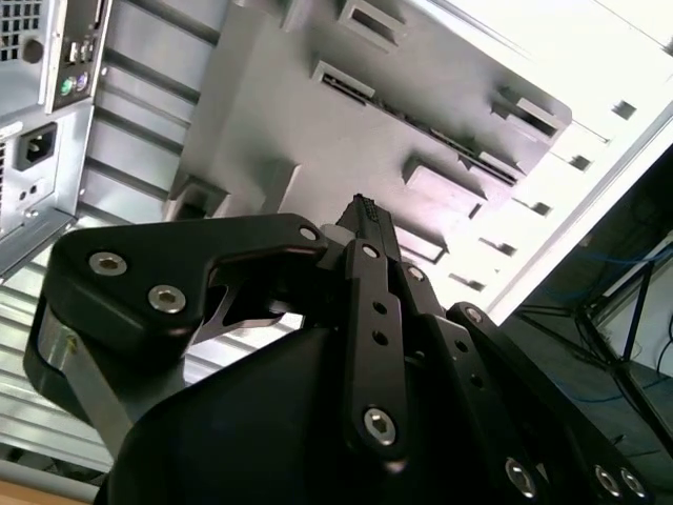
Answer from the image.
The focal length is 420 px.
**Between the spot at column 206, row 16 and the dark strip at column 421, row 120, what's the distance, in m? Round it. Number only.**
0.14

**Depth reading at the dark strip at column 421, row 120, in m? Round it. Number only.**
0.27

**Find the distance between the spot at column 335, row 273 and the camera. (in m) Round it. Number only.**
0.12

